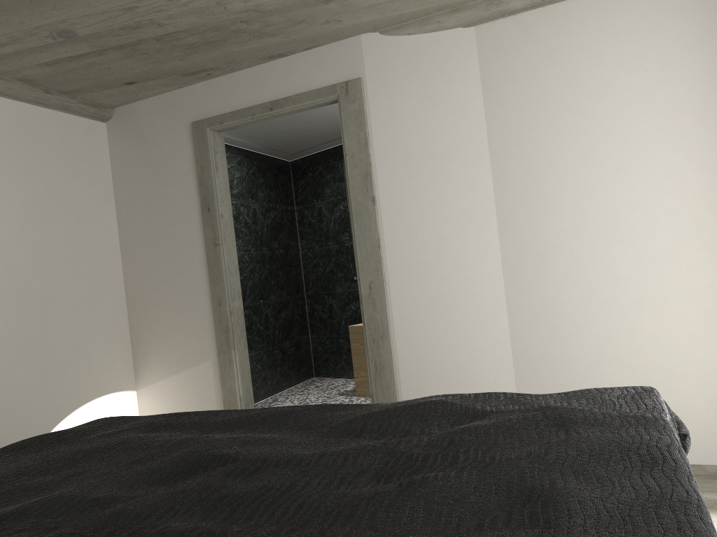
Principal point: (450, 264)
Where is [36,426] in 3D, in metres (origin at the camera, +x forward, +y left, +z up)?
(4.05, 2.74, -1.08)

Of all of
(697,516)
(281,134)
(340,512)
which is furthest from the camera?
(281,134)

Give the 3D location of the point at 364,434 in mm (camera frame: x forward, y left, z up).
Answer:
(1781, 250, -497)

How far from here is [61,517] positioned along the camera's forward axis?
1.35 m

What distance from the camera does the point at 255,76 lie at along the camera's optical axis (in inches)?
169

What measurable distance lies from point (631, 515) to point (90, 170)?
4.95 metres

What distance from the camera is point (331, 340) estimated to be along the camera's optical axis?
24.9 feet

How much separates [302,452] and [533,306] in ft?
7.44

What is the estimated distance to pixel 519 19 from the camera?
12.0ft

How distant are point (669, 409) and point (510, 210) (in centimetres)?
199

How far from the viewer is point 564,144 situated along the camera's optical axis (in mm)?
3578

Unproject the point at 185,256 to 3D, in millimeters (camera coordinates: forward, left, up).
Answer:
(4646, 2008, 53)

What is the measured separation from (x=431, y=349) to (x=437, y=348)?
0.04 m

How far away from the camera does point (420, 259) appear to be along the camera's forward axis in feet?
12.8

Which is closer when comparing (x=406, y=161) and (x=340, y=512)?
(x=340, y=512)

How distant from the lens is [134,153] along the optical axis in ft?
15.8

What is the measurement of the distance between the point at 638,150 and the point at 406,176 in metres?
1.42

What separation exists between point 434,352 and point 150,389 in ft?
8.29

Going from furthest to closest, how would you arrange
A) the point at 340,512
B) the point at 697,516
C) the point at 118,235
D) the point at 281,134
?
1. the point at 281,134
2. the point at 118,235
3. the point at 340,512
4. the point at 697,516

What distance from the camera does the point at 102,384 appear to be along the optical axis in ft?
15.1

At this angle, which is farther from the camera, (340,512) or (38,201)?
(38,201)

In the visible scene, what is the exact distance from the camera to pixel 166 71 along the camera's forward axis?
422 cm
